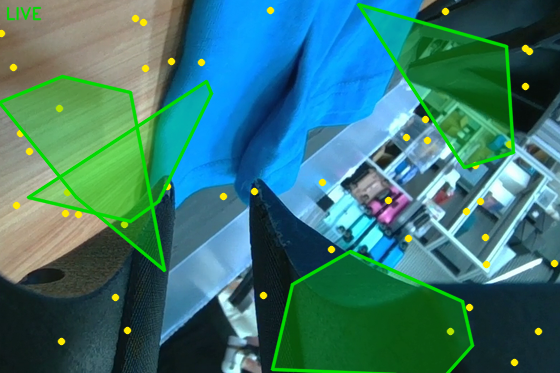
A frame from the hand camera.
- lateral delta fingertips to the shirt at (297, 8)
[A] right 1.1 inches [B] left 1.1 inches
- [A]
